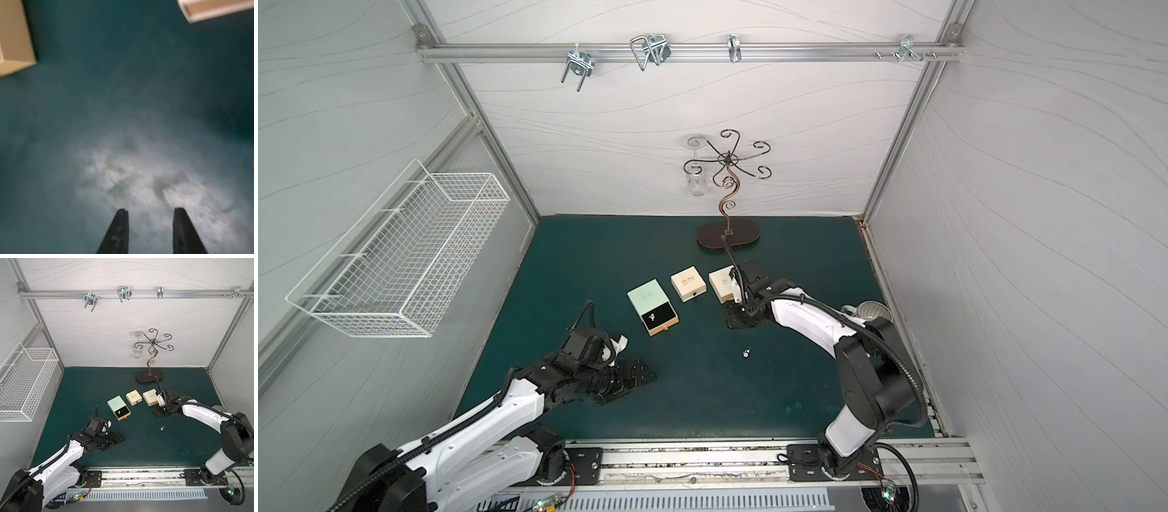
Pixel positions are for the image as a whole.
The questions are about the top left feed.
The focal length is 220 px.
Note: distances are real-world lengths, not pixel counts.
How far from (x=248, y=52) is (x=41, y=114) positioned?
7.16 inches

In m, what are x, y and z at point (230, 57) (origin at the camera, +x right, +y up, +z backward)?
(0.072, 0.045, -0.141)

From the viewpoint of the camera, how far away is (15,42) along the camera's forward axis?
7.06 inches

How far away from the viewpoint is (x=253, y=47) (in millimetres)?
135

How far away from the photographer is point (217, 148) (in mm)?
155

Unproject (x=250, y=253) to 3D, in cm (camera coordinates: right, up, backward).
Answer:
(8.8, -8.2, -15.8)

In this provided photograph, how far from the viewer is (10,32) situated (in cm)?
17.6

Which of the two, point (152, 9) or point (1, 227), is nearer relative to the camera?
point (152, 9)

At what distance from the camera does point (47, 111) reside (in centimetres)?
20.8

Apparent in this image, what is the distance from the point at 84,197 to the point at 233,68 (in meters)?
0.160

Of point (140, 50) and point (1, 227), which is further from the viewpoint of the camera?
point (1, 227)

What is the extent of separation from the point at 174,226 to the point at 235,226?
93 millimetres

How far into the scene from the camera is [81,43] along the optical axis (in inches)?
7.23

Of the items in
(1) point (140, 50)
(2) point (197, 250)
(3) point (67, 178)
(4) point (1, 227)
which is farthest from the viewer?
(4) point (1, 227)

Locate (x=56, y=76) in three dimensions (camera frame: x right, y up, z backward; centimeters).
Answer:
(-6.3, 4.4, -19.8)

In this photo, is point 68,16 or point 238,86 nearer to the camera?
point 238,86

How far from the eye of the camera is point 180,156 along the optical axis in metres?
0.166

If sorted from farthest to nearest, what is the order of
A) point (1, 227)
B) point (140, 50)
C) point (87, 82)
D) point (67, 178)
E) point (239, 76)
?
point (1, 227) → point (67, 178) → point (87, 82) → point (140, 50) → point (239, 76)

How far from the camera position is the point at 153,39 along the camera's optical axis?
159mm

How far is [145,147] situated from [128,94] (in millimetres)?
41

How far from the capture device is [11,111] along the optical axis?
8.81 inches

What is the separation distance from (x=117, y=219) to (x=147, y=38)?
12.1cm

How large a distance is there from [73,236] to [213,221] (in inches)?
5.01
